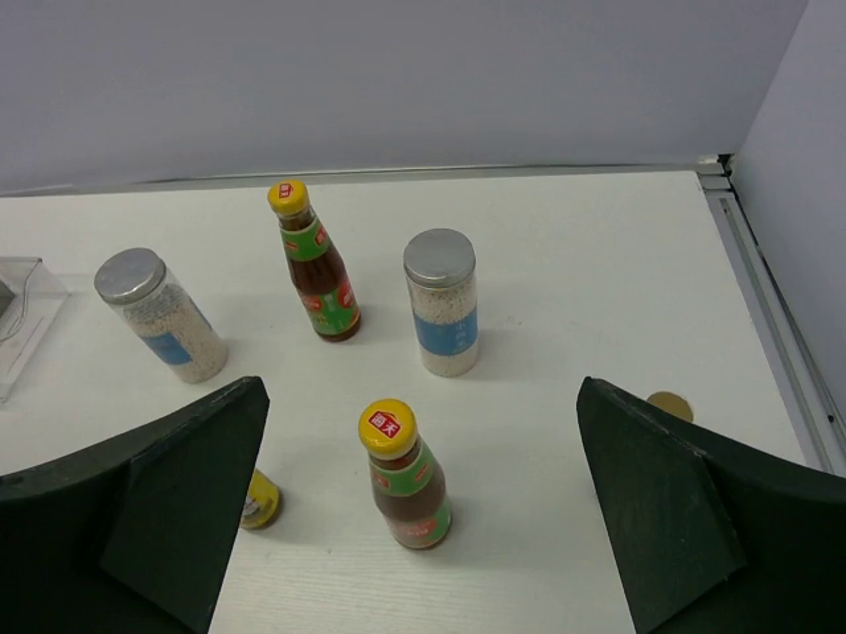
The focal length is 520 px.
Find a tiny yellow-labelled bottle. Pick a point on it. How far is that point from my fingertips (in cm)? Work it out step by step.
Where the fingertips would meet: at (418, 388), depth: about 14.9 cm
Tiny yellow-labelled bottle: at (261, 499), depth: about 41.8 cm
Forward = object depth - fingertip depth = 41.8 - 14.9 = 26.9 cm
Right of the fingertips: about -12.7 cm
Down from the fingertips: about 12.8 cm
Distance = sqrt(forward^2 + right^2 + down^2) = sqrt(26.9^2 + (-12.7)^2 + 12.8^2) = 32.4 cm
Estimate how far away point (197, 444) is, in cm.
10.6
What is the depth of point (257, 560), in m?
0.431
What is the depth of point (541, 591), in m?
0.395
